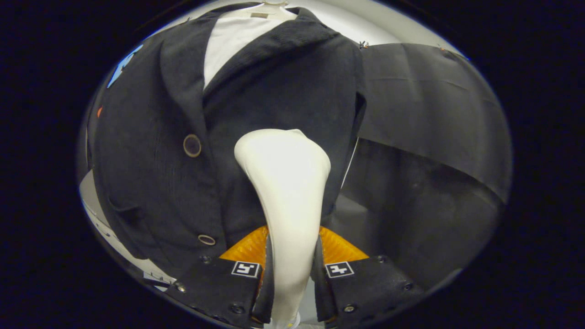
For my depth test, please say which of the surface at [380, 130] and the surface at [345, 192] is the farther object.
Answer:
Looks like the surface at [345, 192].
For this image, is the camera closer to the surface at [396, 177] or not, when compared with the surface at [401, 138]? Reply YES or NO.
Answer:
NO
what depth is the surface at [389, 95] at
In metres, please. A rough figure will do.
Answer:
Estimated at 0.46 meters.
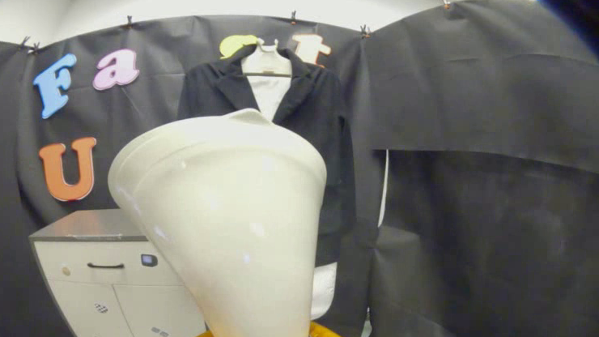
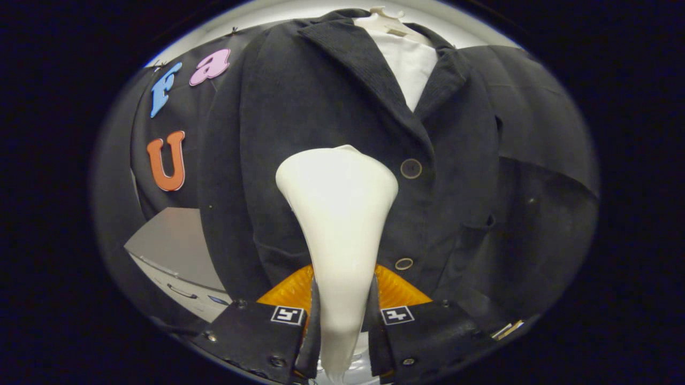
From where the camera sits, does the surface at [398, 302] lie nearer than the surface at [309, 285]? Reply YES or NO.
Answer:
YES
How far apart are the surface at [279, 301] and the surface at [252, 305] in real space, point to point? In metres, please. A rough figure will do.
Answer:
That's roughly 0.02 meters.
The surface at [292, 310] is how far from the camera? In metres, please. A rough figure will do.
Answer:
Depth: 0.06 meters.
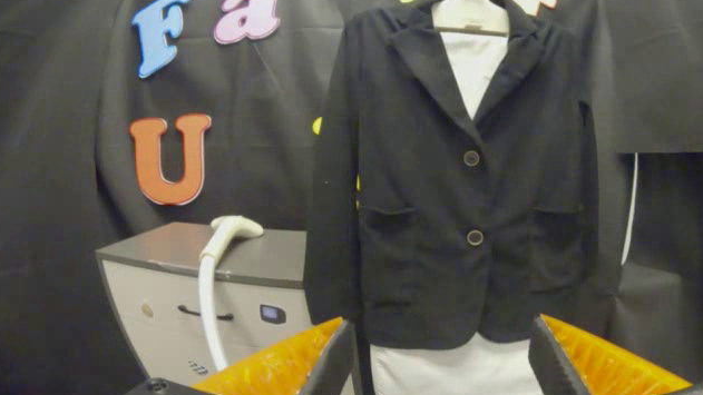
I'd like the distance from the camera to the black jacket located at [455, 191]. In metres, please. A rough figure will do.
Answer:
Approximately 0.50 meters.
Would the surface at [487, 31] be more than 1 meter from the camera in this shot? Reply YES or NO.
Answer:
NO
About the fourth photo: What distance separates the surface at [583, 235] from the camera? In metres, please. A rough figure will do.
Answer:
It's 0.53 meters away.
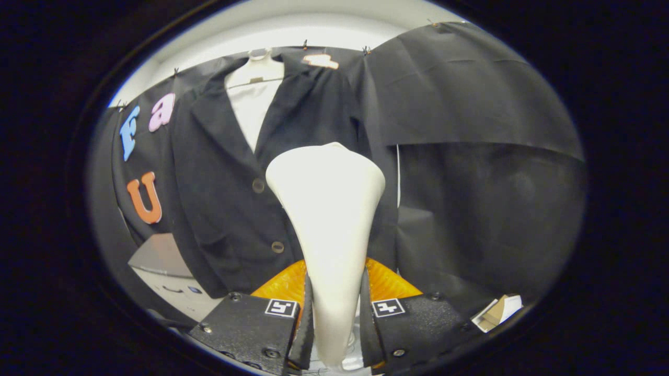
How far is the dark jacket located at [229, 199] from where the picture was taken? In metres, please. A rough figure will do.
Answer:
I'd say 0.26 meters.
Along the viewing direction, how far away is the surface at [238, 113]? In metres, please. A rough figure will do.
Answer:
The camera is 0.25 meters from the surface at [238, 113].
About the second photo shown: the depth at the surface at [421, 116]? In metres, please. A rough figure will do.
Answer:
Around 0.72 meters.
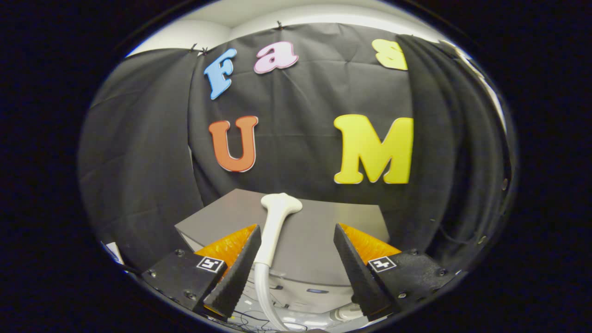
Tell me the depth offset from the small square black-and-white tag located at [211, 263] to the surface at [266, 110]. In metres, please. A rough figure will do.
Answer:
Around 0.52 meters deeper.
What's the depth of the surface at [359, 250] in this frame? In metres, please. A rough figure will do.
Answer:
Maybe 0.09 meters.
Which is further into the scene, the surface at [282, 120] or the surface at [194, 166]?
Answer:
the surface at [194, 166]
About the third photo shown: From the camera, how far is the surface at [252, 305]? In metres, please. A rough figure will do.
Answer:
About 0.06 meters.
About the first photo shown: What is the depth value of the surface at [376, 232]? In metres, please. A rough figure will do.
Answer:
It's about 0.60 meters away.
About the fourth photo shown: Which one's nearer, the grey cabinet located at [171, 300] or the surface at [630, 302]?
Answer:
Going with the grey cabinet located at [171, 300].
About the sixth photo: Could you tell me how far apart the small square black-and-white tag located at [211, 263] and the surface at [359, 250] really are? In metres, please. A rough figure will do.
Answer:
Looks like 0.10 meters.
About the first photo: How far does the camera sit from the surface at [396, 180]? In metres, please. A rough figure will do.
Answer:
I'd estimate 0.53 meters.
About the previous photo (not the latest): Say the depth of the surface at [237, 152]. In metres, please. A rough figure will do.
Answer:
The camera is 0.26 meters from the surface at [237, 152].
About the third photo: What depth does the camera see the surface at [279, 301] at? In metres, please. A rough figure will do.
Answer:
Maybe 0.08 meters.
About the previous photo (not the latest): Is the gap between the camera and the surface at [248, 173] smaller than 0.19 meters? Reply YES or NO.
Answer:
NO
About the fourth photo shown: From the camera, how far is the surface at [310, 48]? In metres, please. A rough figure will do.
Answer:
That's 0.96 meters.
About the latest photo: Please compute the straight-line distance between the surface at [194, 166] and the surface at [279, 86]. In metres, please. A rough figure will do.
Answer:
Roughly 0.71 meters in a straight line.
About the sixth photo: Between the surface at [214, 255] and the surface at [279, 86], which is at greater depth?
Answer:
The surface at [279, 86] is further.
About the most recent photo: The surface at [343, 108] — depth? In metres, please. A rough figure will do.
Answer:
Its depth is about 0.50 meters.
